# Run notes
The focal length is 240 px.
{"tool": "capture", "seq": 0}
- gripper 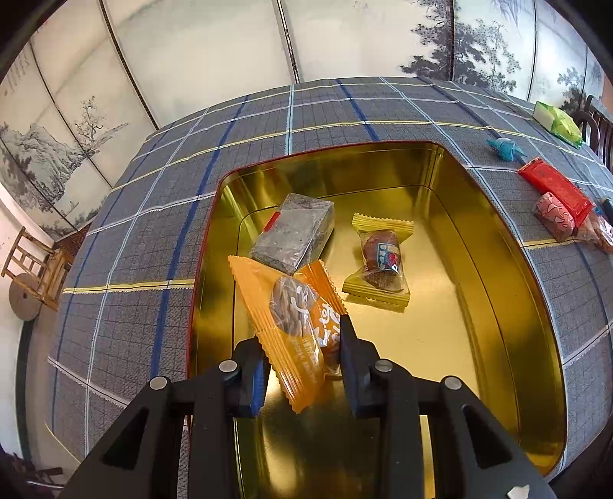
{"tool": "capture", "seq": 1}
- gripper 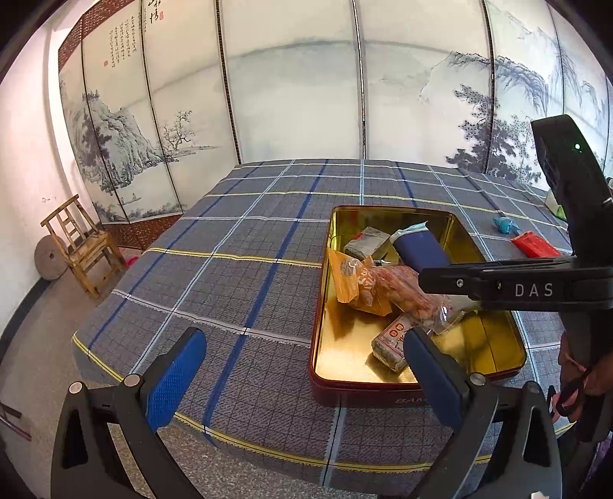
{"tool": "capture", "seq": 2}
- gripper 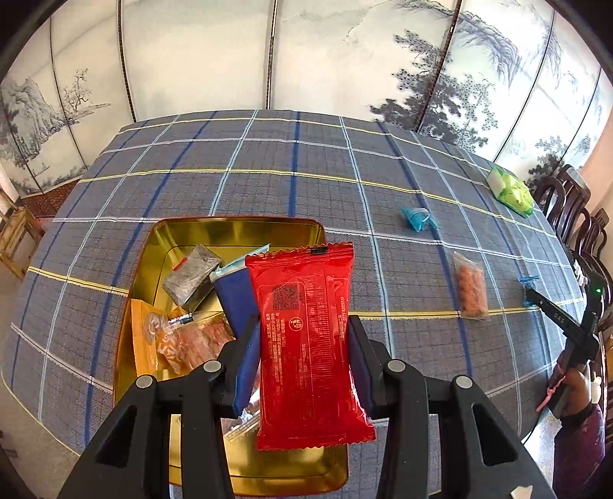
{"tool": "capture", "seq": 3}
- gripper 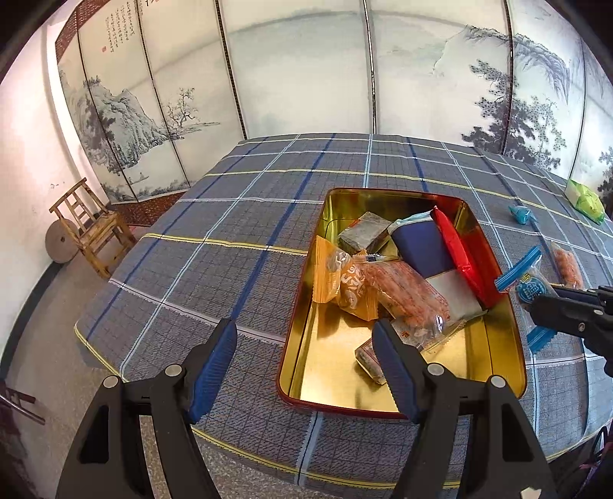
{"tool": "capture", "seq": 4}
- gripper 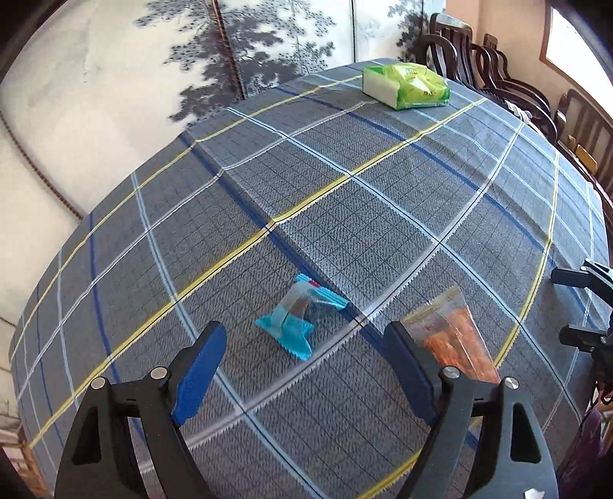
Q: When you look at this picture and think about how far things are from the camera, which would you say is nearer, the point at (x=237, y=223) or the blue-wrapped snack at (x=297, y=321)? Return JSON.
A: {"value": "blue-wrapped snack at (x=297, y=321)"}
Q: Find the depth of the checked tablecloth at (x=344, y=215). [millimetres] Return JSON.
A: {"value_mm": 205}
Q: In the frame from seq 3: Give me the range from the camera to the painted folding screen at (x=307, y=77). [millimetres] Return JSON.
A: {"value_mm": 614}
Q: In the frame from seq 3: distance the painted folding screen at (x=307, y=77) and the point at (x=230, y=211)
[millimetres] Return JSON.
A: {"value_mm": 602}
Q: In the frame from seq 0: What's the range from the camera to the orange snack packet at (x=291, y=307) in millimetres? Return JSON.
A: {"value_mm": 96}
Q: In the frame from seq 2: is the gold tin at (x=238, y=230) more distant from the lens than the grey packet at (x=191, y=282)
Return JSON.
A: {"value": true}
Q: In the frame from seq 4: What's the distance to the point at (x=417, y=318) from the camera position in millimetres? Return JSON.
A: {"value_mm": 152}
